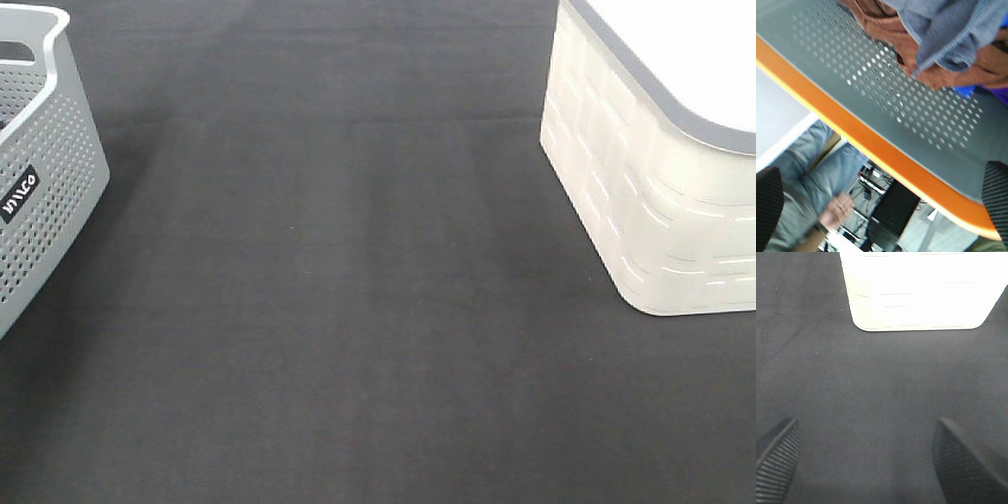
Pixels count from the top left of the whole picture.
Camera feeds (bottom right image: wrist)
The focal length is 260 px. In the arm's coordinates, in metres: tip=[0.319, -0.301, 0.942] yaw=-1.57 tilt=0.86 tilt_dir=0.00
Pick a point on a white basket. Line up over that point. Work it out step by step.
White basket: pixel (929, 288)
Where the gripper would land: (861, 482)
Error right in the picture ≈ 0.087 m
Error up in the picture ≈ 0.225 m
Picture right, in the arm's axes = (cos(yaw), sin(yaw)) = (cos(-1.57), sin(-1.57)) = (0.001, -1.000)
Picture up, in the arm's axes = (-sin(yaw), cos(yaw)) = (1.000, 0.001)
Move = error right · picture right + error up · picture up = 0.087 · (0.001, -1.000) + 0.225 · (1.000, 0.001) = (0.225, -0.087) m
Goal = tip + move = (0.319, -0.301) + (0.225, -0.087) = (0.544, -0.388) m
Distance to move = √(0.225² + (-0.087)²) = 0.241 m
Lined up before the move (within 0.02 m)? 0.241 ≥ 0.02, so no
